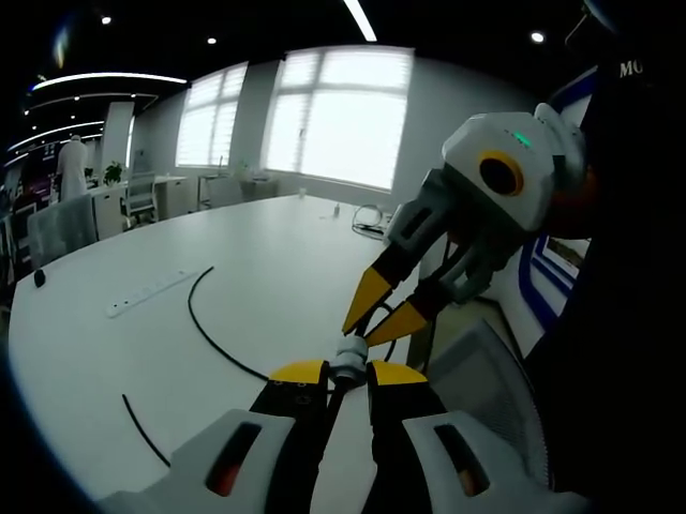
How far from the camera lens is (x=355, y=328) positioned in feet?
0.514

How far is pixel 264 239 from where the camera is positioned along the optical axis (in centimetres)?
87.3

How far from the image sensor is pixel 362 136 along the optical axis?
2320 millimetres

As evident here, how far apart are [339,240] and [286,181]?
210.5cm

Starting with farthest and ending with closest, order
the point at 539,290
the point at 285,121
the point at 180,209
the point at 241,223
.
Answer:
the point at 180,209
the point at 285,121
the point at 539,290
the point at 241,223

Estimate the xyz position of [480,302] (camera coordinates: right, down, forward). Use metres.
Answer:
(1.648, 0.521, 2.408)

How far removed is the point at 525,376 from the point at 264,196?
2.979 m

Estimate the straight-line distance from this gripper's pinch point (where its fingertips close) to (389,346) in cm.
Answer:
34.7

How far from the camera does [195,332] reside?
35.3 centimetres

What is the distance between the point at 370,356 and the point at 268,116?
3.247 m

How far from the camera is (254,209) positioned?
1.330 meters

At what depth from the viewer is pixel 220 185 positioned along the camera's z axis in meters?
1.485

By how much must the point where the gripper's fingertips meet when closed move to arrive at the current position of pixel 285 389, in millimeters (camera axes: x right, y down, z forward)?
(-27, -8, -39)

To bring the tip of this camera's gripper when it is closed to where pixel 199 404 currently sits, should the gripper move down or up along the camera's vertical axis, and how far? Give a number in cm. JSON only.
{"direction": "down", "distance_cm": 14.9}

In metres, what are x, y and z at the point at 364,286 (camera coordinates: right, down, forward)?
(0.012, 0.018, 0.153)

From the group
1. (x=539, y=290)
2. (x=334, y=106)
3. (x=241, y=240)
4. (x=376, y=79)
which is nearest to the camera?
(x=241, y=240)

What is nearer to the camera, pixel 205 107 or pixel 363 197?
pixel 363 197

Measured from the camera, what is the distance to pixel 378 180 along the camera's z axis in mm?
2434

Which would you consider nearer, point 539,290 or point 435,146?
point 539,290

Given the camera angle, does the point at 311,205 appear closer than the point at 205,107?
Yes

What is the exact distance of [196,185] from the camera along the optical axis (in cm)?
301.4

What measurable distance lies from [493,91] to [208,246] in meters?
2.902

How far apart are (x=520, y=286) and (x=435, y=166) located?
153.5cm

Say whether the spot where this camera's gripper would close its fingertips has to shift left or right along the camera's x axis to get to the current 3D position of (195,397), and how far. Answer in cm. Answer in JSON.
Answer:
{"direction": "left", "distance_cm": 22.6}

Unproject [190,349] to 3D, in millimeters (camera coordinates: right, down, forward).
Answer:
(-279, 160, 312)

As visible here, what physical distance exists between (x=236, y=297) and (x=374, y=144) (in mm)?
2361

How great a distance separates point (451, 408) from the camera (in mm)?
251
